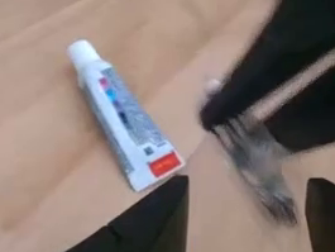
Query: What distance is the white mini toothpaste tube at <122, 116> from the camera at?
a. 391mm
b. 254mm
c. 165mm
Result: b. 254mm
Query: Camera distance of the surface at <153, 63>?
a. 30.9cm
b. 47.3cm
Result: a. 30.9cm
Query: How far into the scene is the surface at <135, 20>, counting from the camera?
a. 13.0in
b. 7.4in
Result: a. 13.0in
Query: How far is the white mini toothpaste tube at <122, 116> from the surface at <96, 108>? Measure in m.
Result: 0.016m
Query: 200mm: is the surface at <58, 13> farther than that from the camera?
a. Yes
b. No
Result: a. Yes
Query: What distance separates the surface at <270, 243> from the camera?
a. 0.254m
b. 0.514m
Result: a. 0.254m
